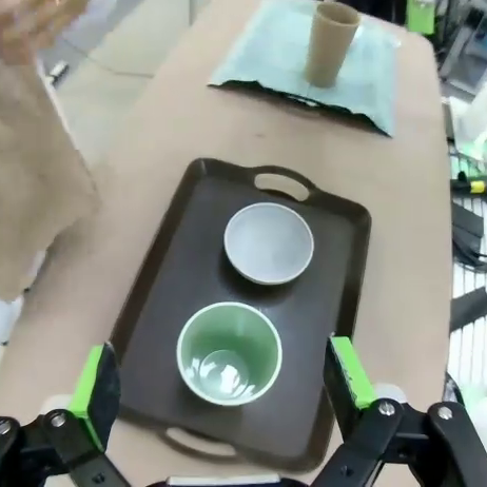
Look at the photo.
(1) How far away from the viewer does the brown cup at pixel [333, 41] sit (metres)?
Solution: Somewhere near 0.596 metres.
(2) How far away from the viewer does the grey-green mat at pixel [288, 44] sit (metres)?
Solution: Somewhere near 0.771 metres.
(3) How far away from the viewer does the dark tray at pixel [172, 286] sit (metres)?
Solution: Somewhere near 0.500 metres.
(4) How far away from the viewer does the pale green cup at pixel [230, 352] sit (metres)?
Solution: Somewhere near 0.457 metres.
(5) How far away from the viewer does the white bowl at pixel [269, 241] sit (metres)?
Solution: Somewhere near 0.525 metres.
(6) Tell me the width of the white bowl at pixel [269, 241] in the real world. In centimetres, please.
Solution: roughly 11.5 centimetres
